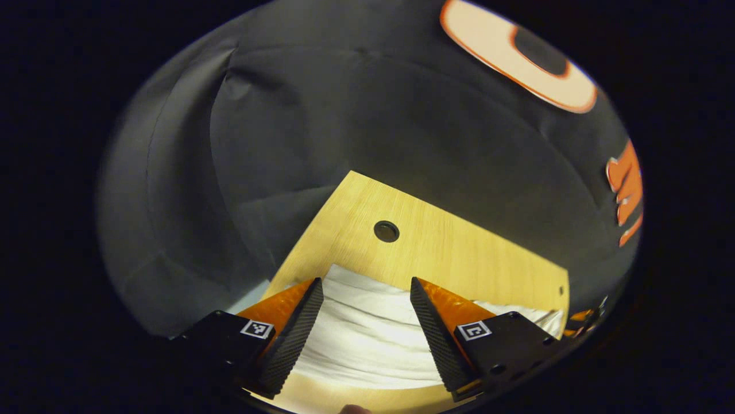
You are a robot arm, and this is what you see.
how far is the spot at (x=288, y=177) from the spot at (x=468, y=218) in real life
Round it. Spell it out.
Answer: fifty-two centimetres
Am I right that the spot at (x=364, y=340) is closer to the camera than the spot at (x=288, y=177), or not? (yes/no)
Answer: yes
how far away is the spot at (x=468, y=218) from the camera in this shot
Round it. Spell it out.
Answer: forty-nine centimetres
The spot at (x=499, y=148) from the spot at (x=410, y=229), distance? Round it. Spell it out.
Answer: thirty-one centimetres
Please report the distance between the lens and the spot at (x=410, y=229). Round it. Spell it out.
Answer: forty-four centimetres
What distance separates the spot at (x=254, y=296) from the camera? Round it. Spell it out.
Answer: seventy-six centimetres
